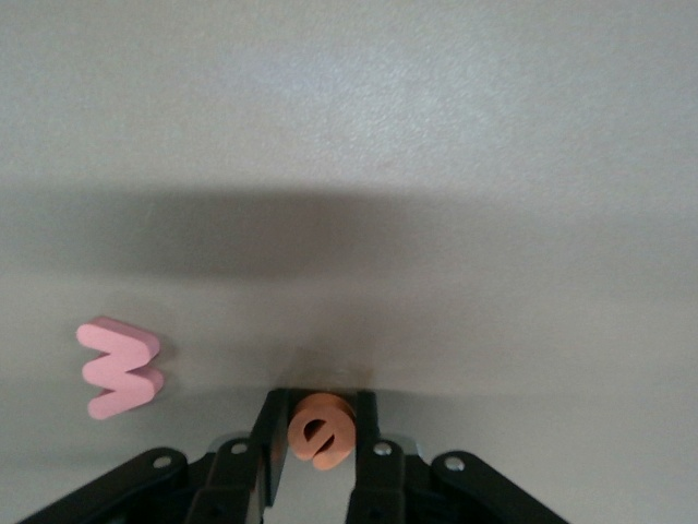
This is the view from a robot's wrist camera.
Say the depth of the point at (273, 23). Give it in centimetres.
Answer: About 13.2 centimetres.
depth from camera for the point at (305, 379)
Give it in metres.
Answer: About 0.156 metres.
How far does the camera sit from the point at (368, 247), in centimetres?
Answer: About 14.7 centimetres.
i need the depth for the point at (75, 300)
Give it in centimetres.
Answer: About 14.8 centimetres.
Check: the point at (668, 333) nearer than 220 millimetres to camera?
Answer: Yes.
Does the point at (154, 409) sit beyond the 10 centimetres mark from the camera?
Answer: Yes.
